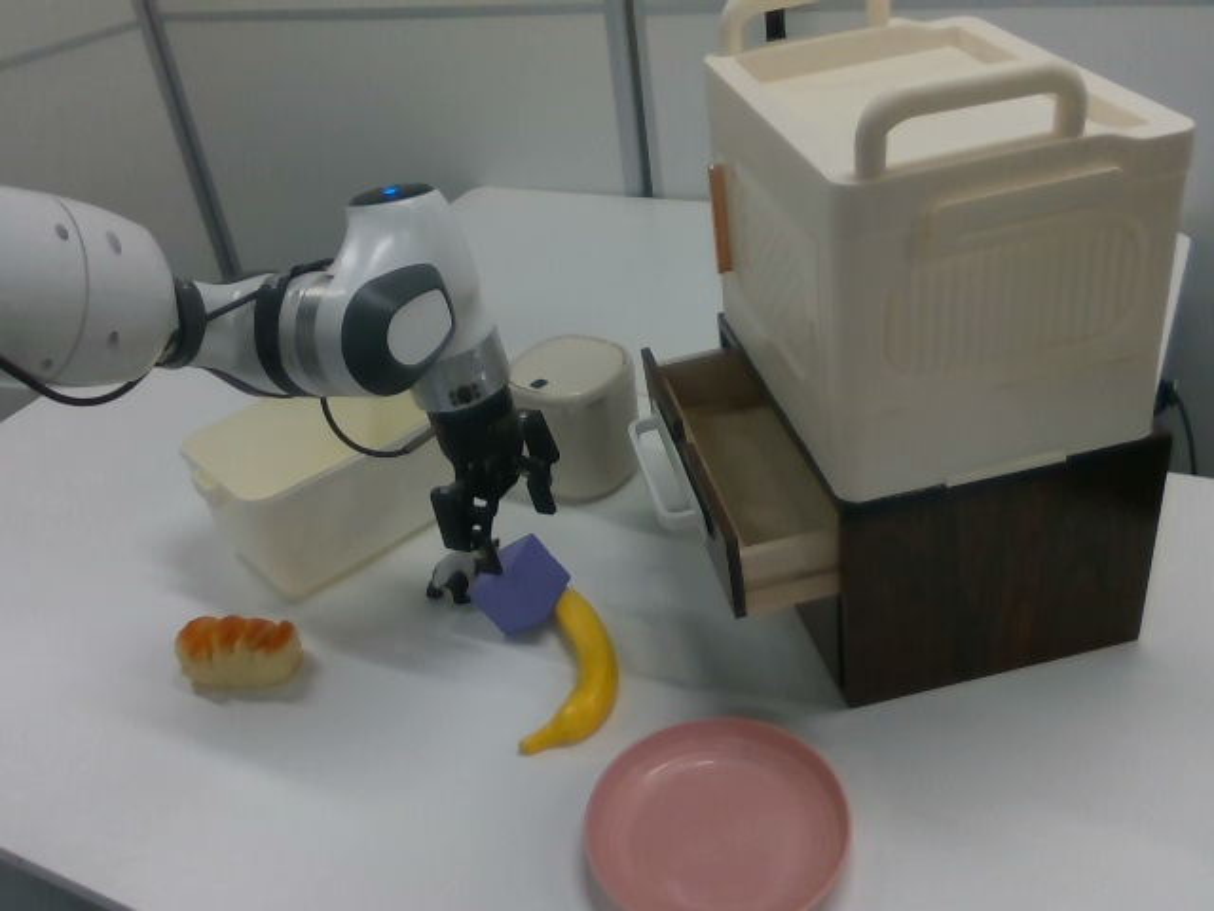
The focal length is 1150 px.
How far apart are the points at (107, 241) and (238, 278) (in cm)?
26.7
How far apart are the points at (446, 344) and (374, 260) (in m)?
0.099
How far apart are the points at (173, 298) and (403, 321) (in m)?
0.190
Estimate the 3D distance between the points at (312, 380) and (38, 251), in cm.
27.0
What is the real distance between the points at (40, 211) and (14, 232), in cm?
2.6
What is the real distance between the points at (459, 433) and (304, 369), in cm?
16.1
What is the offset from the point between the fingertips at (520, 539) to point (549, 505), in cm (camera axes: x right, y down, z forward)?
2.5, -3.1, 2.1
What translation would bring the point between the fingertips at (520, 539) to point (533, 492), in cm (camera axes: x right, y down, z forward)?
1.1, -4.3, 2.1
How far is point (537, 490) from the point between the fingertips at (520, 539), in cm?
5.0
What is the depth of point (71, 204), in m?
0.639
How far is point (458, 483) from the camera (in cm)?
98.5
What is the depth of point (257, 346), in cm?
85.9
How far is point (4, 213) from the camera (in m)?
0.593
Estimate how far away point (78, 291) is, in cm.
61.5
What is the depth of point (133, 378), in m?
0.682
